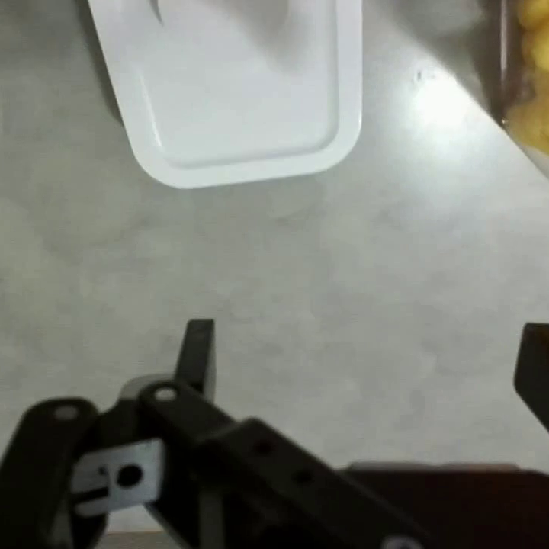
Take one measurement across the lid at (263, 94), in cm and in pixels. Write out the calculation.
Actual size ≈ 12.2 cm
Endpoints: (113, 94), (362, 94)
Size in pixels = 362 − 113 = 249 px
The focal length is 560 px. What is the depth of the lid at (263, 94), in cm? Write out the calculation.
Distance = focal length × actual size ÷ size in pixels = 560 × 12.2 ÷ 249 = 27.4 cm
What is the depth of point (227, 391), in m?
0.41
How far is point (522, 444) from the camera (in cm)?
46.6
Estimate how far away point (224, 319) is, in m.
0.37
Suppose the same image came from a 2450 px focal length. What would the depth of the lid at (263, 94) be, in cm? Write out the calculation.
Distance = focal length × actual size ÷ size in pixels = 2450 × 12.2 ÷ 249 = 120.0 cm
